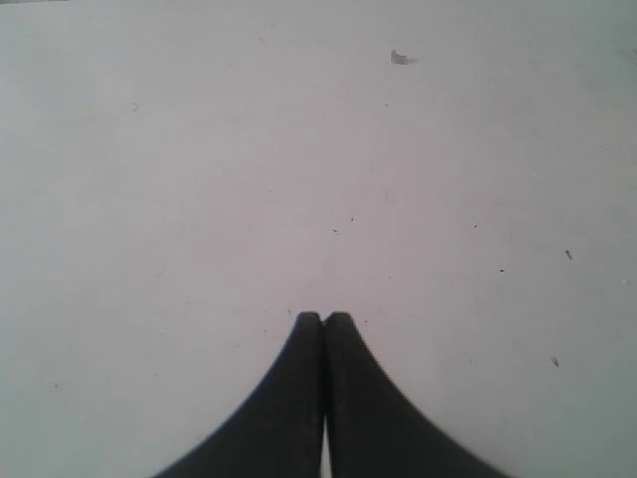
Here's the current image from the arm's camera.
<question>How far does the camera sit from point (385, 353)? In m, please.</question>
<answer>about 0.26 meters</answer>
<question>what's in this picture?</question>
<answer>A dark two-fingered gripper points up from the bottom edge over a pale, mostly bare surface with scattered small dark specks and marks.</answer>
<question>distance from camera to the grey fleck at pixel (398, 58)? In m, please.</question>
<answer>about 0.49 meters</answer>
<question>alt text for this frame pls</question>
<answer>Dark gripper over a pale, speckled surface</answer>
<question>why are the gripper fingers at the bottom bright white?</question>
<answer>They're not white, the gripper fingers at the bottom are dark, nearly black.</answer>
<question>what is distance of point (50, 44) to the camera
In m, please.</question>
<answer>about 0.60 meters</answer>
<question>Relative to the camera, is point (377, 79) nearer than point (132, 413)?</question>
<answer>no</answer>
